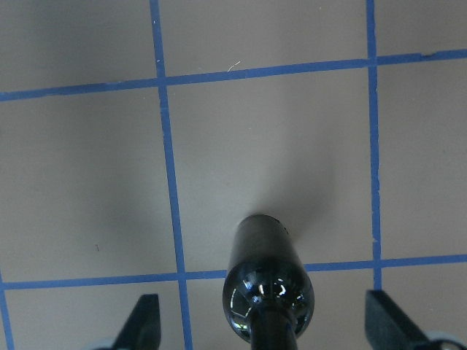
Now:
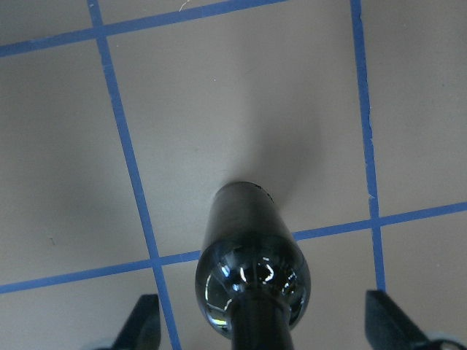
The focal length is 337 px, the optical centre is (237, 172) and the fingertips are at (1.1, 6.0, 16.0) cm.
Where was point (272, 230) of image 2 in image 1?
[287, 258]
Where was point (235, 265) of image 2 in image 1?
[256, 281]
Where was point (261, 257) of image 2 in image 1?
[277, 278]
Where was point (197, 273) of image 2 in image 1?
[225, 286]
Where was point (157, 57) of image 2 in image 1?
[205, 105]
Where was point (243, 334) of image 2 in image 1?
[260, 336]
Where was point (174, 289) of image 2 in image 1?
[193, 301]
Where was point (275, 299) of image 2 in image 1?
[286, 310]
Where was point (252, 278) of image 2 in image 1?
[268, 292]
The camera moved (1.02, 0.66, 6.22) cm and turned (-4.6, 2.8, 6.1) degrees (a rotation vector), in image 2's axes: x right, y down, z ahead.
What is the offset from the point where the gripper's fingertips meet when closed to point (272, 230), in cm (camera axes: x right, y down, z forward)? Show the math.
In image 1: (287, 258)
Lens distortion: small
Without the rotation = (287, 258) rotated by (4.6, -2.8, -6.1) degrees = (277, 225)
Disparity in x = 277 − 272 = 5 px, too small to triangulate
Depth by eye ≈ 21.7 cm
Right of the camera = (x − centre x) × depth ÷ focal length = (272 − 237) × 21.7 ÷ 337 = 2.3 cm
Down from the camera = (y − centre y) × depth ÷ focal length = (230 − 172) × 21.7 ÷ 337 = 3.7 cm
Offset = (right, down, depth) − fingertips = (2.3, 3.7, 21.7) − (1.1, 6.0, 16.0) = (1.2, -2.3, 5.7) cm
If I closed now, would that point be between the fingertips? no
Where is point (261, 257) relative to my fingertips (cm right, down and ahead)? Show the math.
In image 1: (277, 278)
Lens distortion: small
Without the rotation = (277, 278) rotated by (4.6, -2.8, -6.1) degrees = (269, 245)
Disparity in y = 245 − 257 = -12 px
Pixels from centre = 245 − 172 = 73 px
Depth = (focal length × move down − pixels from centre × move ahead) ÷ disparity = (337 × 0.66 − 73 × 6.22) ÷ (-12) = (222.42 − 454.06) ÷ (-12) = -231.64 ÷ (-12) = 19.3 cm
Right of the camera = (x − centre x) × depth ÷ focal length = (261 − 237) × 19.3 ÷ 337 = 1.4 cm
Down from the camera = (y − centre y) × depth ÷ focal length = (257 − 172) × 19.3 ÷ 337 = 4.9 cm
Offset = (right, down, depth) − fingertips = (1.4, 4.9, 19.3) − (1.1, 6.0, 16.0) = (0.3, -1.1, 3.3) cm
If I closed now, would that point be between the fingertips? no
